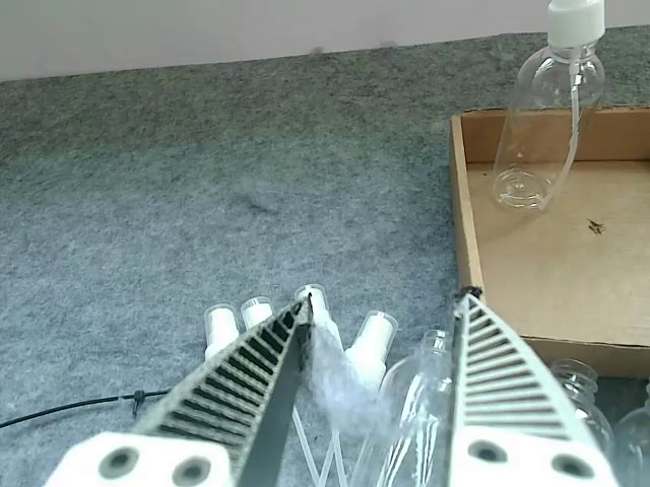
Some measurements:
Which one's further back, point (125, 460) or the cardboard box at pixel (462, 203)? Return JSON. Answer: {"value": "cardboard box at pixel (462, 203)"}
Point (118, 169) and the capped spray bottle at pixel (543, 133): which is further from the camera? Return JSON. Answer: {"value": "point (118, 169)"}
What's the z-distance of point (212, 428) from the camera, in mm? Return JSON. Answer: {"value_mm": 85}
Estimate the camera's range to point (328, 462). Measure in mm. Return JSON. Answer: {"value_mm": 209}
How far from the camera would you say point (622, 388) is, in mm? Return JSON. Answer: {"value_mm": 215}
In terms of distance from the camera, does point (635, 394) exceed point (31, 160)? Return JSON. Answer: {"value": false}
